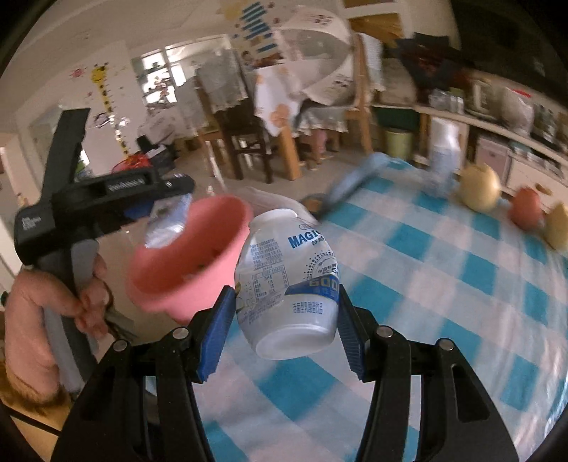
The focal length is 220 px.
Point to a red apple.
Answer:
[527, 208]

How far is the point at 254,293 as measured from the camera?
109 millimetres

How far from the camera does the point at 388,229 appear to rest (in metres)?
0.289

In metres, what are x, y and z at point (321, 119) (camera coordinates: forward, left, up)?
(1.262, -0.230, 0.747)

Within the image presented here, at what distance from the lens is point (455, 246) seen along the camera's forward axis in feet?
0.763

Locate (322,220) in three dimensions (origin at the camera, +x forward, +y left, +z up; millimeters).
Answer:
(338, -57, 22)

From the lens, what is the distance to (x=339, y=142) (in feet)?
5.719

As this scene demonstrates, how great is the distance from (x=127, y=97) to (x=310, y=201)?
3.250 meters

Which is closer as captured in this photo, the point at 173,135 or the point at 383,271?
the point at 383,271

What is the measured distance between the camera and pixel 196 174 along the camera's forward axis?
2.181 m

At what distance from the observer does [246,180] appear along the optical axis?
1.645 m

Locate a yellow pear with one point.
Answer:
(479,188)

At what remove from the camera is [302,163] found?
5.268 ft

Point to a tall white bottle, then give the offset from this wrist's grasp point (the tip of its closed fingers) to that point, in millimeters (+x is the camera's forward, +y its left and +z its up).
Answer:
(442, 156), offset (134, -246, 160)

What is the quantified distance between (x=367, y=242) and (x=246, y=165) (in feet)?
5.776

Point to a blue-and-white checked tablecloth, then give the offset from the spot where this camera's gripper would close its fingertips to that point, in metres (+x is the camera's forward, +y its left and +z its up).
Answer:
[444,284], offset (0.070, -0.182, -0.021)

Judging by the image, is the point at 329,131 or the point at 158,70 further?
the point at 158,70

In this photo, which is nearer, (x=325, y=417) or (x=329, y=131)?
(x=325, y=417)

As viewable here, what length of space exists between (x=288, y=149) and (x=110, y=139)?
104.74 inches

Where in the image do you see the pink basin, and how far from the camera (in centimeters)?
(199, 259), 41.6 centimeters

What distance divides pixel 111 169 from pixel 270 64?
2.509 meters

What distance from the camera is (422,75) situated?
2.668 feet
